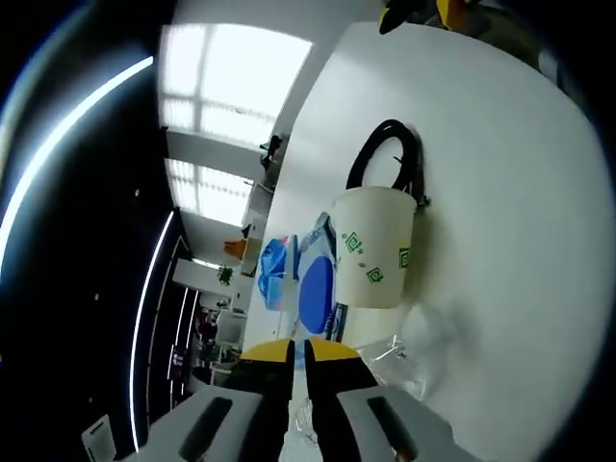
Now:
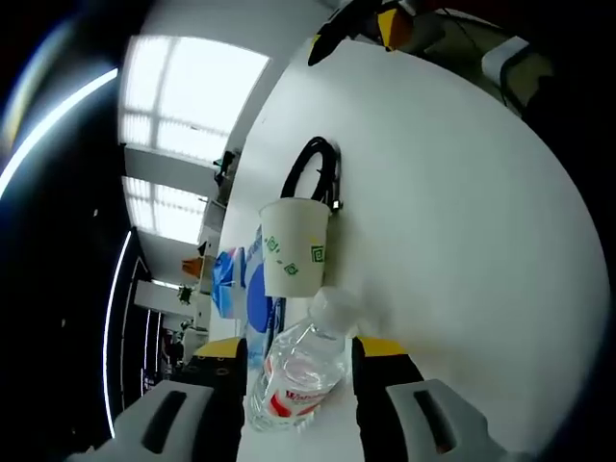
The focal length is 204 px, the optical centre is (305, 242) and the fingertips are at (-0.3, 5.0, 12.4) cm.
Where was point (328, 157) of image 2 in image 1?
[408, 143]
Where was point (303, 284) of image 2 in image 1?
[386, 293]
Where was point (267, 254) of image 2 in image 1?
[344, 253]
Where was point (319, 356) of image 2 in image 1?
[398, 375]
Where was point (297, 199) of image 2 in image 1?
[384, 191]
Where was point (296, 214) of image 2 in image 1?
[384, 208]
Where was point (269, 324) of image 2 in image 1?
[327, 327]
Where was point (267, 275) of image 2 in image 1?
[341, 278]
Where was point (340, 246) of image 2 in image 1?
[427, 250]
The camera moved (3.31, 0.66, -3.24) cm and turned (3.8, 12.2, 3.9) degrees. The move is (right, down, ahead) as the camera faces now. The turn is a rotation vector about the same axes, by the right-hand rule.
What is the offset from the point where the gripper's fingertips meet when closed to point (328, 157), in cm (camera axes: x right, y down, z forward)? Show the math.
In image 1: (408, 143)
Lens distortion: too large to triangulate
Estimated depth ~ 23.5 cm
Right of the camera ~ 2.9 cm
Down from the camera ~ -10.5 cm
From the fingertips = (right, down, depth) - fingertips = (2.9, -10.5, 23.5) - (-0.3, 5.0, 12.4) = (3.2, -15.5, 11.1) cm
Is that point where the fingertips would close? no
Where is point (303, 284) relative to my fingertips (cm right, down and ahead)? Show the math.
In image 1: (386, 293)
Lens distortion: too large to triangulate
Estimated depth ~ 17.4 cm
Right of the camera = (x - centre x) * depth / focal length = (303 - 305) * 17.4 / 204 = -0.2 cm
Down from the camera = (y - centre y) * depth / focal length = (284 - 242) * 17.4 / 204 = 3.6 cm
From the fingertips = (right, down, depth) - fingertips = (-0.2, 3.6, 17.4) - (-0.3, 5.0, 12.4) = (0.1, -1.4, 5.0) cm
Is that point where the fingertips would close? no
